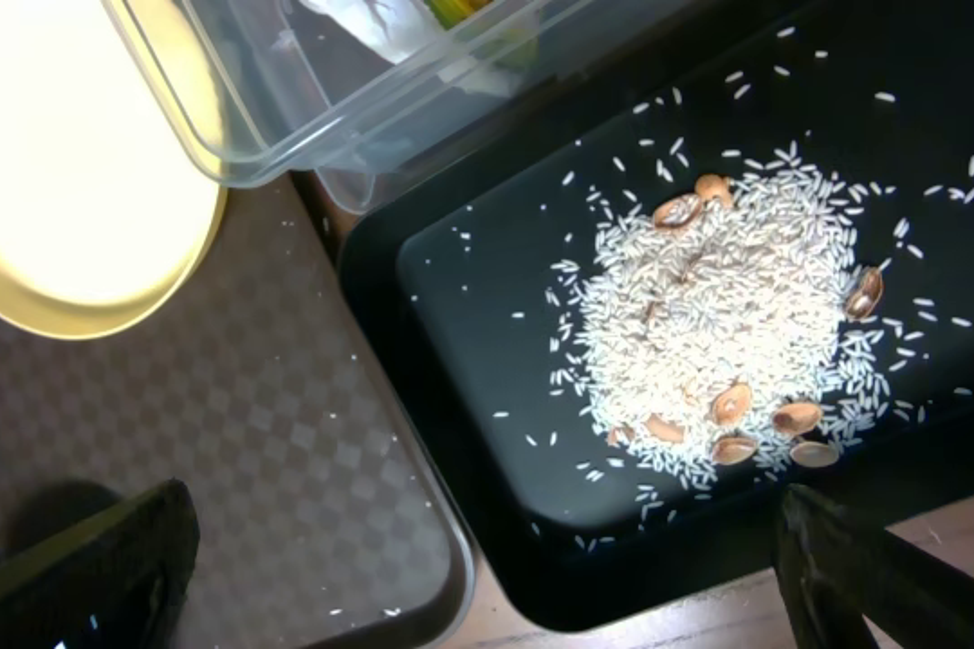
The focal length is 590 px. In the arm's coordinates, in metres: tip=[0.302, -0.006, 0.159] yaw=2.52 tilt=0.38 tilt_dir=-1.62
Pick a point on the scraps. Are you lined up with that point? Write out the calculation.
Scraps: pixel (735, 325)
Spot straight below the gripper: (559, 360)
Offset right in the picture ≈ 0.071 m
Offset up in the picture ≈ 0.018 m
Picture right, in the arm's axes = (cos(yaw), sin(yaw)) = (cos(2.52), sin(2.52)) = (-0.813, 0.582)
Picture up, in the arm's axes = (-sin(yaw), cos(yaw)) = (-0.582, -0.813)
Move = offset right × picture right + offset up × picture up = 0.071 × (-0.813, 0.582) + 0.018 × (-0.582, -0.813) = (-0.068, 0.027) m
Target = tip + move = (0.302, -0.006) + (-0.068, 0.027) = (0.234, 0.021) m
Length of the move = √((-0.068)² + 0.027²) = 0.073 m
Lined up (within 0.02 m)? 0.073 ≥ 0.02, so no
